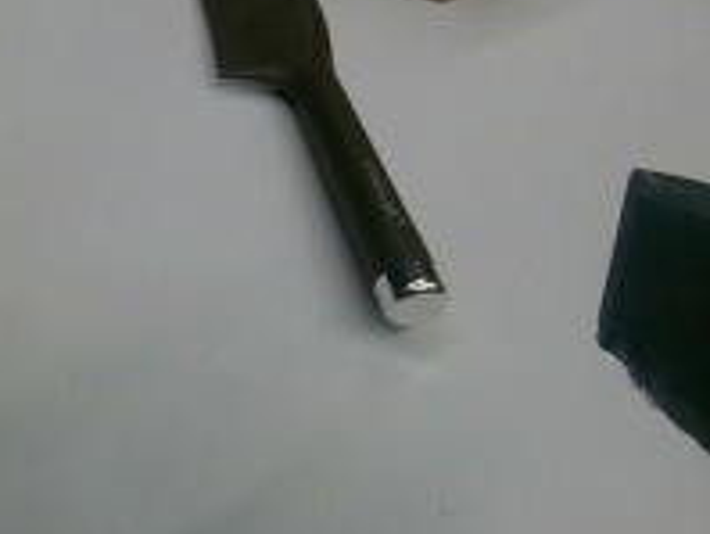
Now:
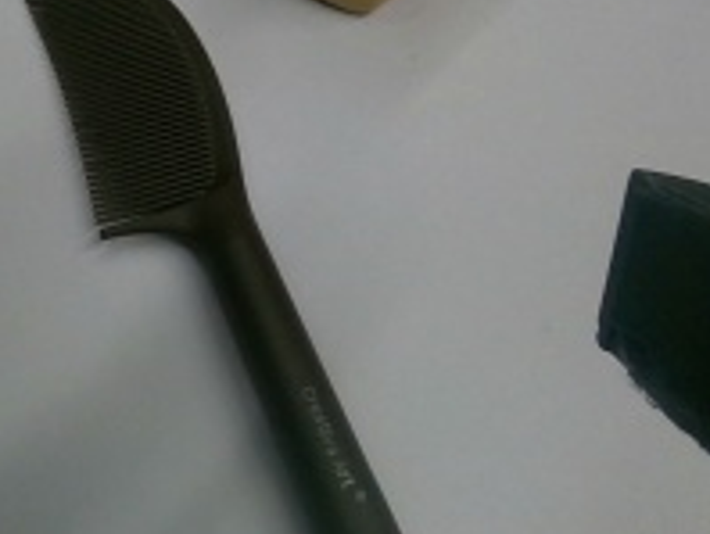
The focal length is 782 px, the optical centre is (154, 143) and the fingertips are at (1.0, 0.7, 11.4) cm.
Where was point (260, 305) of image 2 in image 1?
[343, 137]
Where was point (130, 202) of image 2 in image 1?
[244, 55]
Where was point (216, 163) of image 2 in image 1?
[314, 47]
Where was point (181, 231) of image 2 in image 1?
[281, 81]
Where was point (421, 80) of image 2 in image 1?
[485, 47]
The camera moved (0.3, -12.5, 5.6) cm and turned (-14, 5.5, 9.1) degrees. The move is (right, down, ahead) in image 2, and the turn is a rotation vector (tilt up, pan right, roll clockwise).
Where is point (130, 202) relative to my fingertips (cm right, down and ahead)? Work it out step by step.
Match in image 1: (244, 55)
Lens distortion: small
Without the rotation = (244, 55) rotated by (14, -5.5, -9.1) degrees = (140, -154)
Shift in y = -154 − 202 = -356 px
Pixels from centre = -154 − 143 = -297 px
Depth = (focal length × move down − pixels from centre × move ahead) ÷ shift = (782 × (-12.5) − (-297) × 5.6) ÷ (-356) = (-9775 − (-1663.2)) ÷ (-356) = -8111.8 ÷ (-356) = 22.8 cm
Right of the camera = (x − centre x) × depth ÷ focal length = (130 − 154) × 22.8 ÷ 782 = -0.7 cm
Down from the camera = (y − centre y) × depth ÷ focal length = (202 − 143) × 22.8 ÷ 782 = 1.7 cm
From the fingertips = (right, down, depth) − fingertips = (-0.7, 1.7, 22.8) − (1.0, 0.7, 11.4) = (-1.7, 1.0, 11.4) cm
If I closed now, would that point be between the fingertips? no
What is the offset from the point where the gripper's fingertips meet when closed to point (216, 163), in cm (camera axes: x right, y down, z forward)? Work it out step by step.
Match in image 1: (314, 47)
Lens distortion: small
Without the rotation = (314, 47) rotated by (14, -5.5, -9.1) degrees = (211, -174)
Shift in y = -174 − 163 = -337 px
Pixels from centre = -174 − 143 = -317 px
Depth = (focal length × move down − pixels from centre × move ahead) ÷ shift = (782 × (-12.5) − (-317) × 5.6) ÷ (-337) = (-9775 − (-1775.2)) ÷ (-337) = -7999.8 ÷ (-337) = 23.7 cm
Right of the camera = (x − centre x) × depth ÷ focal length = (216 − 154) × 23.7 ÷ 782 = 1.9 cm
Down from the camera = (y − centre y) × depth ÷ focal length = (163 − 143) × 23.7 ÷ 782 = 0.6 cm
From the fingertips = (right, down, depth) − fingertips = (1.9, 0.6, 23.7) − (1.0, 0.7, 11.4) = (0.9, -0.1, 12.3) cm
If I closed now, would that point be between the fingertips? no
